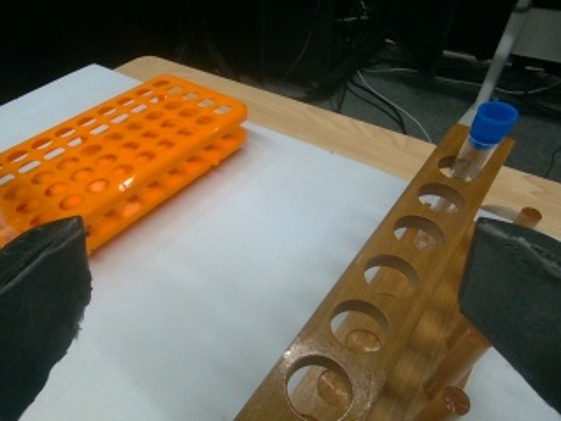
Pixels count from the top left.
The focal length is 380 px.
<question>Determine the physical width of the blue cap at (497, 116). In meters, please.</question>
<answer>The blue cap at (497, 116): about 0.015 meters.</answer>
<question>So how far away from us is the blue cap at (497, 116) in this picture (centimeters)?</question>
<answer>Looks like 17.7 centimeters.</answer>
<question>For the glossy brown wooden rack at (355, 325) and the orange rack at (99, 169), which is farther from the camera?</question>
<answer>My answer is the orange rack.</answer>
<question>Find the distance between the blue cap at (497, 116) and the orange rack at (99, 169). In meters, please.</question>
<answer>Just about 0.258 meters.</answer>
